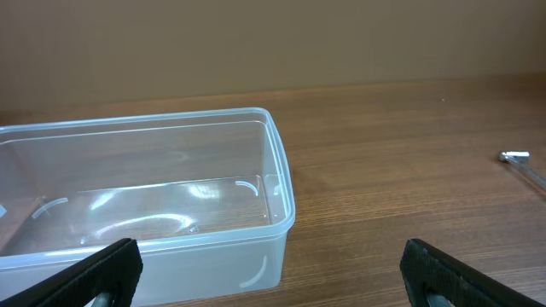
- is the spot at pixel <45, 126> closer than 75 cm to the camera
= Yes
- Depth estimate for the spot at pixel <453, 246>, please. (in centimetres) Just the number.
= 28.5
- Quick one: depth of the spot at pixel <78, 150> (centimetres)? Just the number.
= 32.5
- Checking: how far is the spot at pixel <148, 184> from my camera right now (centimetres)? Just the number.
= 37.1
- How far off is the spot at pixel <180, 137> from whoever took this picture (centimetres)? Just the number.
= 33.1
